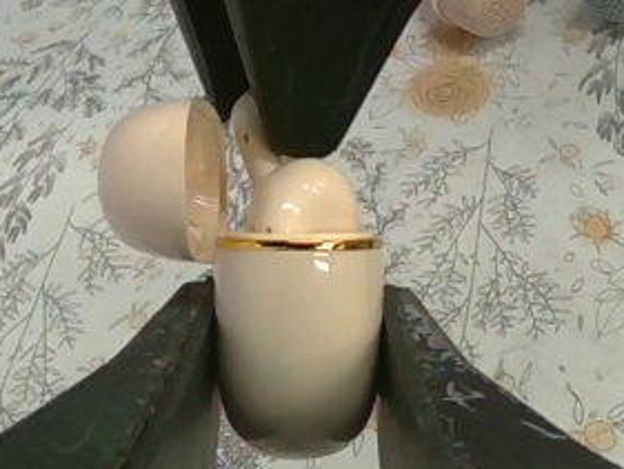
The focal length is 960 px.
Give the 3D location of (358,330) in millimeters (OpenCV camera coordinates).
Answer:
(6, 12, 120)

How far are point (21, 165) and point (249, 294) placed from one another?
44.5 centimetres

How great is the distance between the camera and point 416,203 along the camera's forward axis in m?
0.459

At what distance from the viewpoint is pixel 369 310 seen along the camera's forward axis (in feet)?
0.401

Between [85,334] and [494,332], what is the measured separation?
0.613 feet

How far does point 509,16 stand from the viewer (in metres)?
0.506

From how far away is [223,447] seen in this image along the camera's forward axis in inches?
15.50

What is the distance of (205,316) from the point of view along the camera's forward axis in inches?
5.04

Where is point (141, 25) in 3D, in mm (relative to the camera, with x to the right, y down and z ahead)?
(-108, -132, 598)

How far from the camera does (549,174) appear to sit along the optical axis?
454 mm

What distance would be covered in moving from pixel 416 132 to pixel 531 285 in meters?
0.113

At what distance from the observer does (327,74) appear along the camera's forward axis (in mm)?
150

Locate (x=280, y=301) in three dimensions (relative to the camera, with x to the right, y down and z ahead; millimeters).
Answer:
(-4, 8, 117)

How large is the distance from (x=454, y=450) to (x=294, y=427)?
39 mm

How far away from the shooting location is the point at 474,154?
0.472 metres

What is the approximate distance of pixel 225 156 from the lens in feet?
0.432

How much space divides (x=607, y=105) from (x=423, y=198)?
4.24 inches
